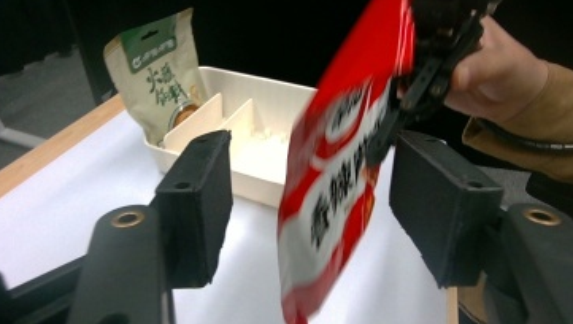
In three-dimensional space, how far apart are point (56, 62) and the red bag at (335, 189)? Tell me briefly.

About 2734 mm, straight-line.

What's nearer the camera in this picture, the red bag at (335, 189) or point (15, 138)? Tell me briefly.

That's the red bag at (335, 189).

Which is farther from the spot the photo was taken from, point (346, 234) or point (3, 188)? Tell me briefly.

Point (3, 188) is farther.

What's the camera's distance to point (407, 277)? Tell me briefly.

Approximately 337 mm.

